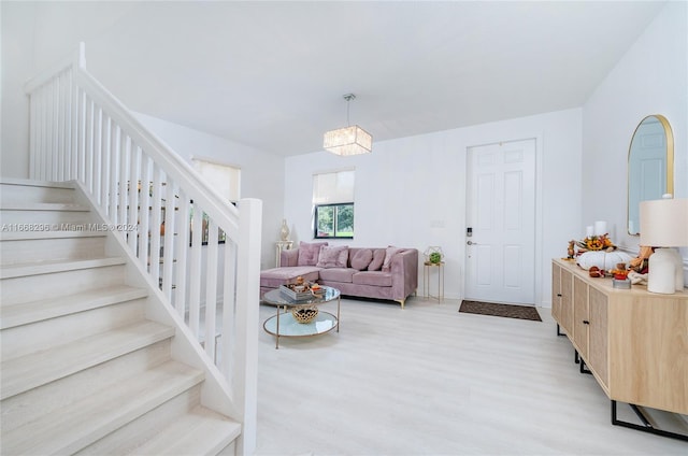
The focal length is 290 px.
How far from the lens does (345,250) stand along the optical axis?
4.96 meters

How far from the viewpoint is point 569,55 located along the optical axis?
2.59 metres

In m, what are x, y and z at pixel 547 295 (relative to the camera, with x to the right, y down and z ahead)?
(2.80, 0.92, 3.93)

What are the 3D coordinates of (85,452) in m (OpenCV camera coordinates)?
(-0.86, 0.75, 0.95)

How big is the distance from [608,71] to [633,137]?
0.95 metres

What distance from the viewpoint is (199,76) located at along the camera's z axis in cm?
295

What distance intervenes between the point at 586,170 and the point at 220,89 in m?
4.49

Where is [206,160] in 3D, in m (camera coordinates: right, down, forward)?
(-2.20, -1.08, 4.58)

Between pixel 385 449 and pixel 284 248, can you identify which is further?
pixel 284 248

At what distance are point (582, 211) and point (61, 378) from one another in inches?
196

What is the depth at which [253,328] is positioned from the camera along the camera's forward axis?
127 centimetres

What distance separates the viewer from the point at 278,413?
5.55ft

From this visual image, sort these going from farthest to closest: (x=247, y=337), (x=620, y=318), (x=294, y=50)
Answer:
(x=294, y=50) > (x=620, y=318) > (x=247, y=337)

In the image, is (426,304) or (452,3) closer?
(452,3)

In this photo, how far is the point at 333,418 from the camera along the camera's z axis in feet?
5.39

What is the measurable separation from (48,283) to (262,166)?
4441mm

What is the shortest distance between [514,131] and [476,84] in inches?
57.2

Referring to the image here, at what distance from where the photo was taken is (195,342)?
4.49 ft

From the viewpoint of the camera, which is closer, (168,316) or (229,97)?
(168,316)

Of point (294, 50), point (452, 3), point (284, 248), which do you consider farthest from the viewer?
point (284, 248)

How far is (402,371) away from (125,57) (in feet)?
12.0

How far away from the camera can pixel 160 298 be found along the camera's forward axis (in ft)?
4.80

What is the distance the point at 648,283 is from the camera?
1545mm
